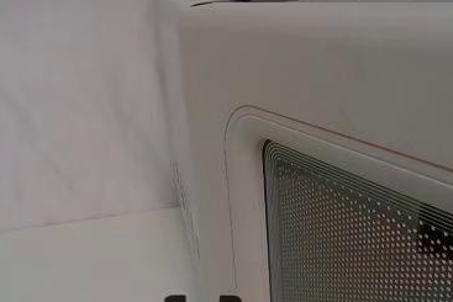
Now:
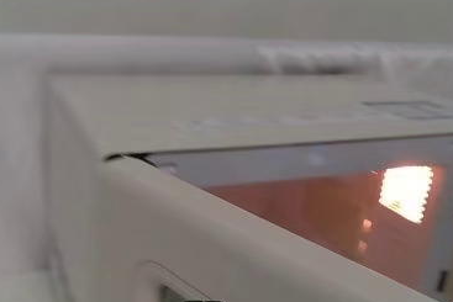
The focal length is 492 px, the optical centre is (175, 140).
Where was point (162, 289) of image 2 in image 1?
[262, 146]
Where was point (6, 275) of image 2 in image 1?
[137, 213]
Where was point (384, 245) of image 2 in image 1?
out of view
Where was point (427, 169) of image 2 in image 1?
out of view
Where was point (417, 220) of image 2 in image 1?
out of view
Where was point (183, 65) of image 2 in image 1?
out of view
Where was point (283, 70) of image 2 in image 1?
out of view
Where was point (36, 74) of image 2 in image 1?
out of view
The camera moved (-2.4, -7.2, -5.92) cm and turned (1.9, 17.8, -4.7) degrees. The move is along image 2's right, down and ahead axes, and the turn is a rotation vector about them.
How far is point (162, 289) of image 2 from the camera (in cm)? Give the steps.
Same point in image 1: (262, 146)
Lens distortion: small
Without the rotation = (262, 146) rotated by (-1.9, -17.8, 4.7) degrees = (107, 163)
Parallax in y = 163 - 289 = -126 px
Pixels from centre = 163 - 140 = 23 px
Depth = (focal length * move down - pixels from centre * move ahead) / parallax = (492 * (-7.2) - 23 * (-5.92)) / (-126) = (-3542.4 - (-136.16)) / (-126) = -3406.24 / (-126) = 27.0 cm
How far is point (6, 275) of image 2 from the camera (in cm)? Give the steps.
Same point in image 1: (137, 213)
Lens distortion: small
Without the rotation = (137, 213) rotated by (-1.9, -17.8, 4.7) degrees = (-34, 226)
Parallax in y = 226 - 275 = -49 px
Pixels from centre = 226 - 140 = 86 px
Depth = (focal length * move down - pixels from centre * move ahead) / parallax = (492 * (-7.2) - 86 * (-5.92)) / (-49) = (-3542.4 - (-509.12)) / (-49) = -3033.28 / (-49) = 61.9 cm
